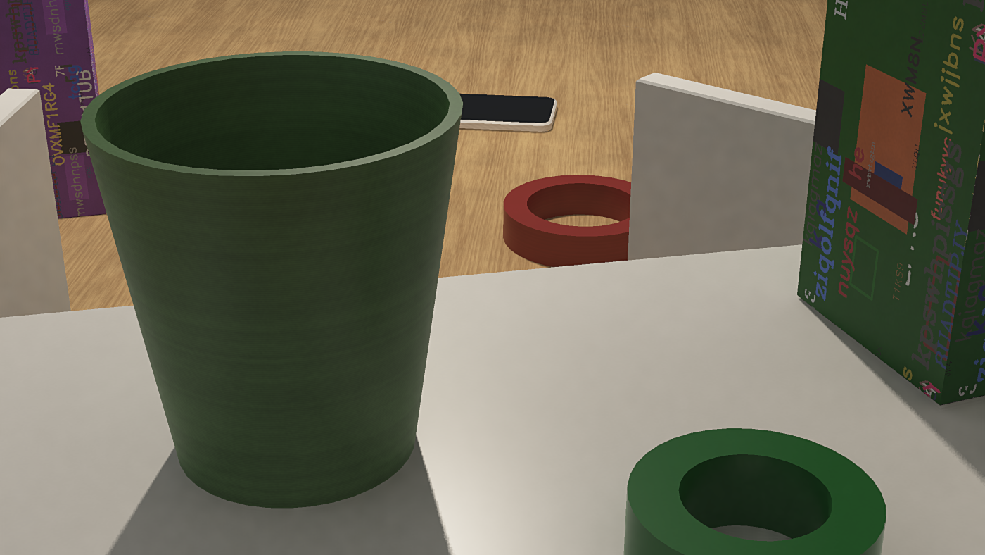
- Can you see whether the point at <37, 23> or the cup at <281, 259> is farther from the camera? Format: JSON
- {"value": "point at <37, 23>"}
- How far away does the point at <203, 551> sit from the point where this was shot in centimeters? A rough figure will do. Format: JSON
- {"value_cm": 32}
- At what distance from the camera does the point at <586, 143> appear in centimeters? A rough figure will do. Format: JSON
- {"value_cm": 115}
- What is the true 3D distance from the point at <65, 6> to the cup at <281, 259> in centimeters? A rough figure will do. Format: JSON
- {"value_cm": 73}
